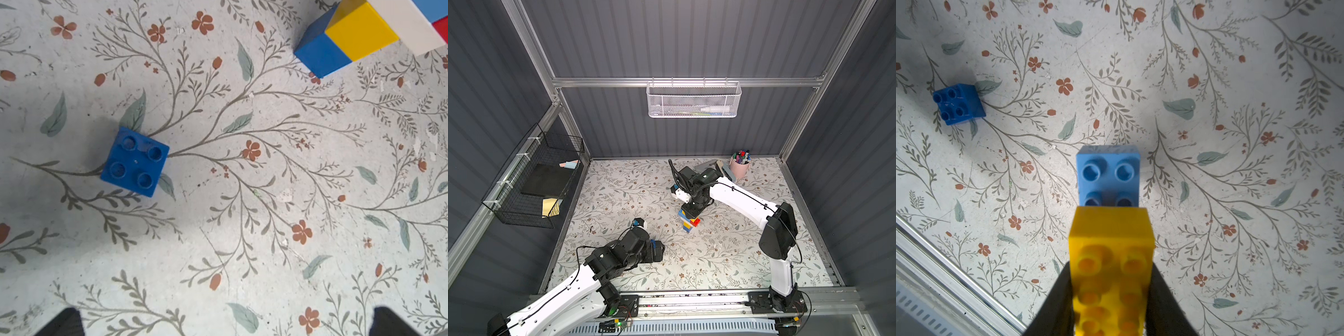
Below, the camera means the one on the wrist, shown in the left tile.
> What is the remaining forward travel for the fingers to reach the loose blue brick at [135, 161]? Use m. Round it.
The loose blue brick at [135, 161] is 0.09 meters ahead.
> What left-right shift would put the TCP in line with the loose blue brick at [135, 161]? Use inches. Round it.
I'd say 2 inches to the left.
